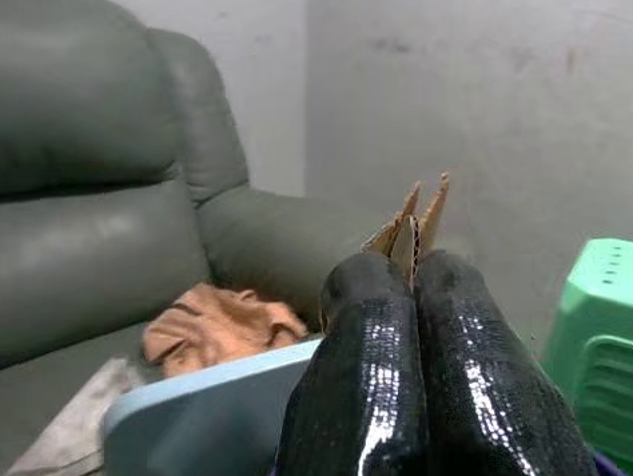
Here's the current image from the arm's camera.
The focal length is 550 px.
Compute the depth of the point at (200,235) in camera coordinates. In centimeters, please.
107.1cm
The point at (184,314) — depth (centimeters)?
88.5cm
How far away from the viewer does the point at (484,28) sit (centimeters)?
110.0cm
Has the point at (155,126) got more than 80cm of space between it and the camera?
yep
